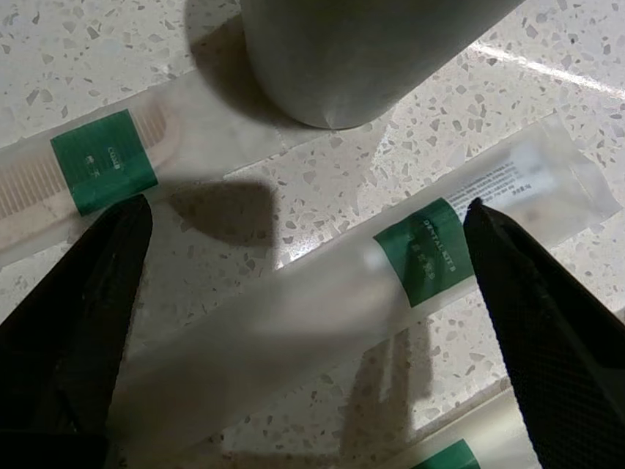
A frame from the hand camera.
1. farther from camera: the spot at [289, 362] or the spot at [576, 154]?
The spot at [576, 154]
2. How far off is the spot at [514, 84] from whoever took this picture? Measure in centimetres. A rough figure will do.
Roughly 18 cm
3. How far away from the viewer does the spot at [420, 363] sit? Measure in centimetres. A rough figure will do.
Roughly 17 cm
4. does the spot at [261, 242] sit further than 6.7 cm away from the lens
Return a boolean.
True
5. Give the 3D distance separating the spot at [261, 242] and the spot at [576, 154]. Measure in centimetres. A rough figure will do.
Roughly 12 cm
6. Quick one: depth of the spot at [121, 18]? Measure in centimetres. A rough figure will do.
Roughly 16 cm
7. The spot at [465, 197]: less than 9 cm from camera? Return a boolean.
False
